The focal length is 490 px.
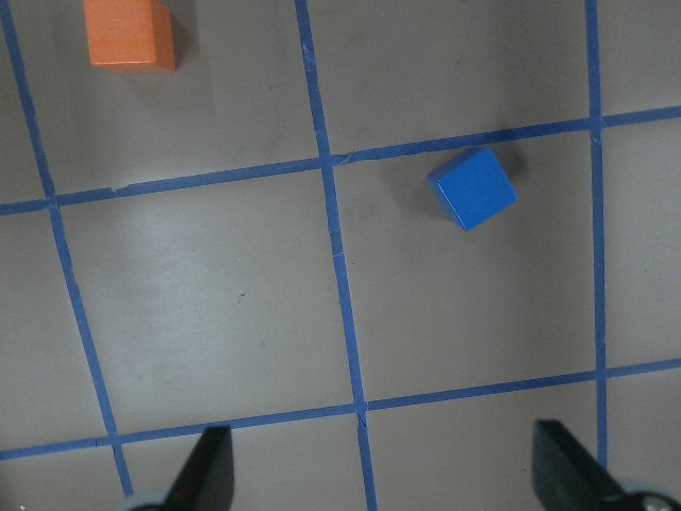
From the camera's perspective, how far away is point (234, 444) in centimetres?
49.3

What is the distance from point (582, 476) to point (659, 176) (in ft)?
1.368

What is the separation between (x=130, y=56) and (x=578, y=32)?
0.361 m

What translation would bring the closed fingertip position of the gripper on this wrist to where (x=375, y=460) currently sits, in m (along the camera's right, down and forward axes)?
(0.021, 0.149, 0.339)

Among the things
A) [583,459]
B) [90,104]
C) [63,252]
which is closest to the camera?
[583,459]

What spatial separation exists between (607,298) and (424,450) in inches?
9.08

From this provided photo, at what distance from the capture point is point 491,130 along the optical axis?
430 mm

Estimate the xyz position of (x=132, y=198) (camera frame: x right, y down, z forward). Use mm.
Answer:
(-186, -51, 439)

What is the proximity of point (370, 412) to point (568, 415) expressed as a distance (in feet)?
0.647

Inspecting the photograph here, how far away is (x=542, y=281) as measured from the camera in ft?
1.512

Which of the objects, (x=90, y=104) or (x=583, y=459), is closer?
(x=583, y=459)

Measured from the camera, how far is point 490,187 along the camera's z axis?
0.391 meters

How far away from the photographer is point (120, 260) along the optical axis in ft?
1.479

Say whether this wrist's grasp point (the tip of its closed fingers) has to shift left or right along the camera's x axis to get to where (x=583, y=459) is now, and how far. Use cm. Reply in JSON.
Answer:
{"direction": "right", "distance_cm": 4.7}

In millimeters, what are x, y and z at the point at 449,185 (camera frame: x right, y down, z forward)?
(84, -55, 391)

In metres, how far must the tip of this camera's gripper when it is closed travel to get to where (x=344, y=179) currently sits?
0.305

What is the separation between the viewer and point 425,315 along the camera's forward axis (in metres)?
0.466

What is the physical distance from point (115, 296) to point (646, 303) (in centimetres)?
49.8

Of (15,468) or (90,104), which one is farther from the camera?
(15,468)

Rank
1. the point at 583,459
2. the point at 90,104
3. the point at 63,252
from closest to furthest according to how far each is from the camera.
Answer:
the point at 583,459 → the point at 90,104 → the point at 63,252

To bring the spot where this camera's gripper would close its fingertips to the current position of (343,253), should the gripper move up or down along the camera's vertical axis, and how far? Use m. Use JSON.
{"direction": "up", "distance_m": 0.059}

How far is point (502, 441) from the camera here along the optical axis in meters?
0.496

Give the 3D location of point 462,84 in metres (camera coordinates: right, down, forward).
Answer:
(0.102, -0.146, 0.422)

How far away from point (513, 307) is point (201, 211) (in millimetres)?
301

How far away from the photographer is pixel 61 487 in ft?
1.643

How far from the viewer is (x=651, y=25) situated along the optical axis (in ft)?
1.356

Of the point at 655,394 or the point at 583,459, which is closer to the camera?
the point at 583,459
